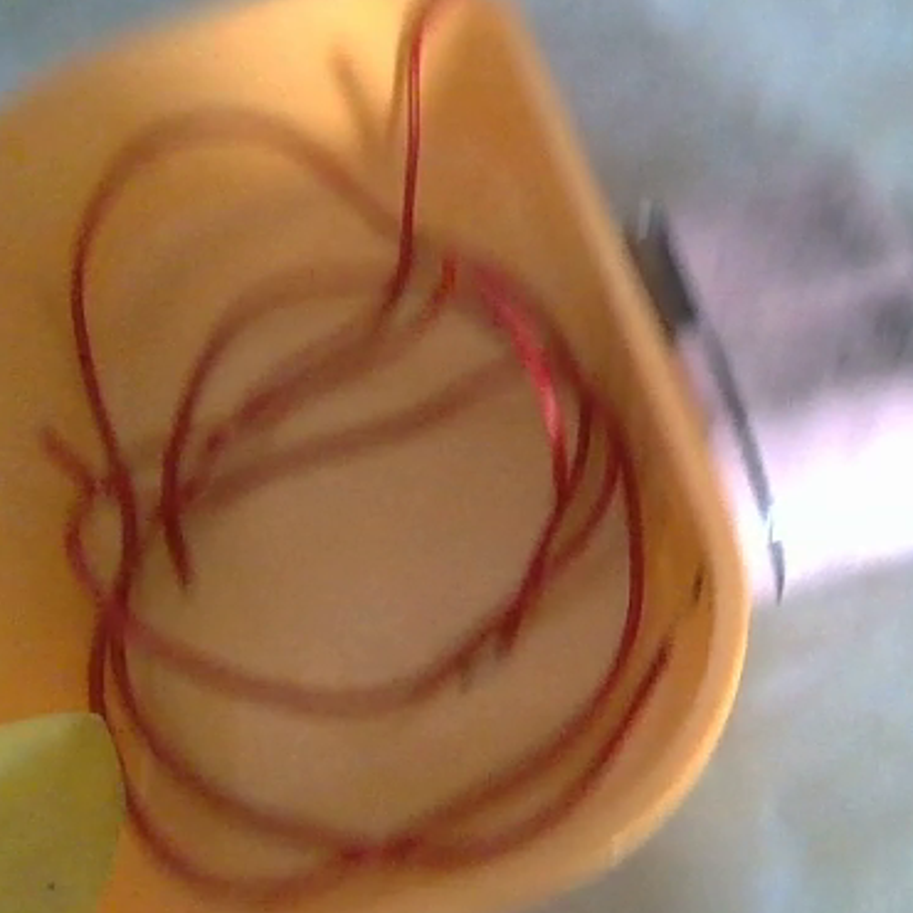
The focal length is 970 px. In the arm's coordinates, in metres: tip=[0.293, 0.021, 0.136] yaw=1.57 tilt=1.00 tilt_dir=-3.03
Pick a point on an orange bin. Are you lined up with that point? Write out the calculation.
Orange bin: pixel (329, 583)
Spot straight below the gripper: (700, 877)
Gap right in the picture ≈ -0.089 m
Gap up in the picture ≈ 0.069 m
Picture right, in the arm's axes = (cos(yaw), sin(yaw)) = (cos(1.57), sin(1.57)) = (0.001, 1.000)
Picture up, in the arm's axes = (-sin(yaw), cos(yaw)) = (-1.000, 0.001)
Move = gap right * picture right + gap up * picture up = -0.089 * (0.001, 1.000) + 0.069 * (-1.000, 0.001) = (-0.069, -0.089) m
Goal = tip + move = (0.293, 0.021) + (-0.069, -0.089) = (0.224, -0.068) m
Length of the move = sqrt((-0.069)^2 + (-0.089)^2) = 0.113 m
Lined up (within 0.02 m)? 0.113 >= 0.02, so no
